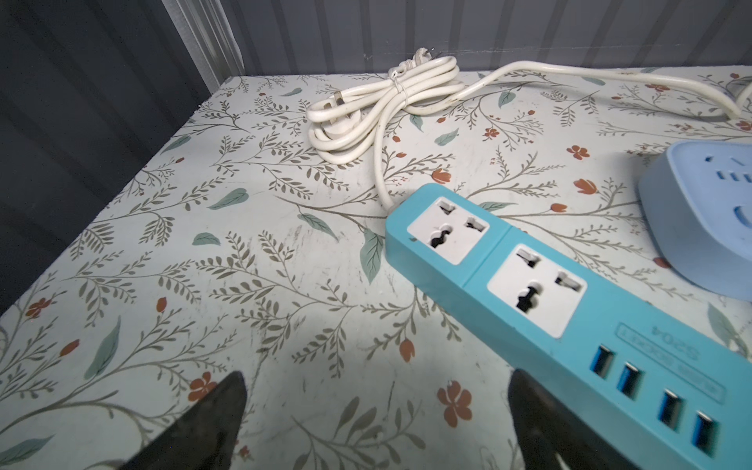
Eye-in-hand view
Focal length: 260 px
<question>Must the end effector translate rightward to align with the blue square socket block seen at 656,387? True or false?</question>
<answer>True</answer>
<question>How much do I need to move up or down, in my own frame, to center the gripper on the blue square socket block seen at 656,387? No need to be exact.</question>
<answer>3 millimetres down in the wrist view.</answer>
